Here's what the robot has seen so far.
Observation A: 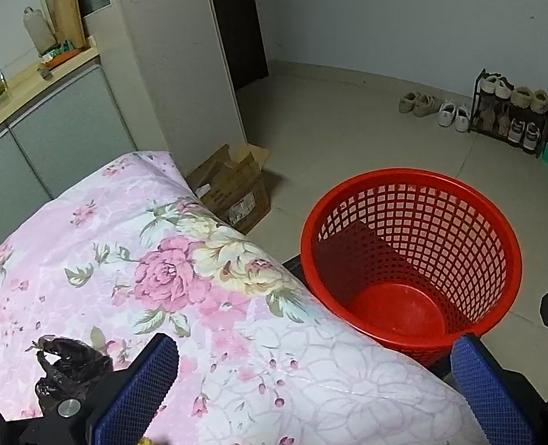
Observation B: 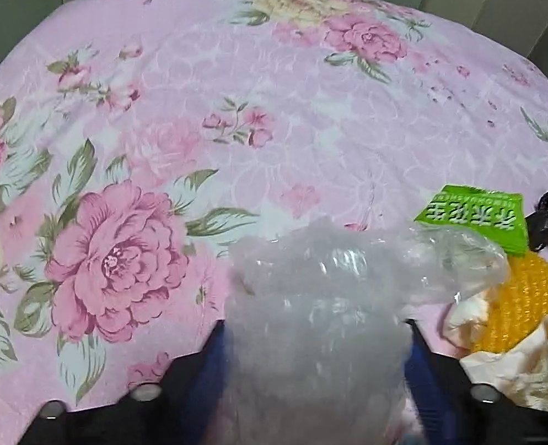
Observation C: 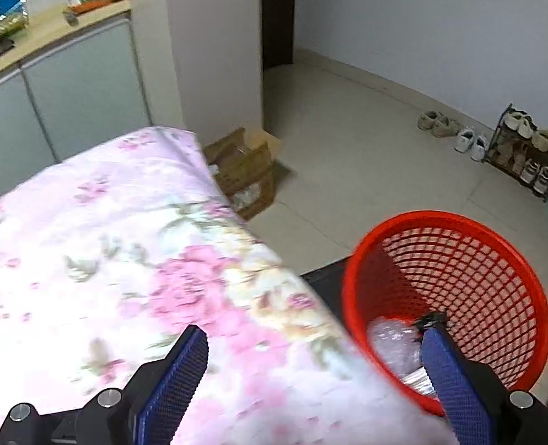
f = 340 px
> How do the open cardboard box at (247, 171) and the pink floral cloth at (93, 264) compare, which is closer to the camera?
the pink floral cloth
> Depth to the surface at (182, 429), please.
18.3 centimetres
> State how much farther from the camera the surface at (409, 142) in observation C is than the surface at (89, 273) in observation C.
131.0 centimetres
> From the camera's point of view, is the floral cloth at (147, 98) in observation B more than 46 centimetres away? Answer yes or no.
no
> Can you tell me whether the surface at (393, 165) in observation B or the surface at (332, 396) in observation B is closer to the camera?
the surface at (332, 396) in observation B
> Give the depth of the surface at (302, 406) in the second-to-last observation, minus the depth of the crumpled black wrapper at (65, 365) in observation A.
-9.9 centimetres
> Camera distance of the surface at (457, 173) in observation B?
20.2 centimetres
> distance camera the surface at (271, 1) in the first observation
199.8 centimetres
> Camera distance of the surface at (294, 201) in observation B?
17.5 centimetres
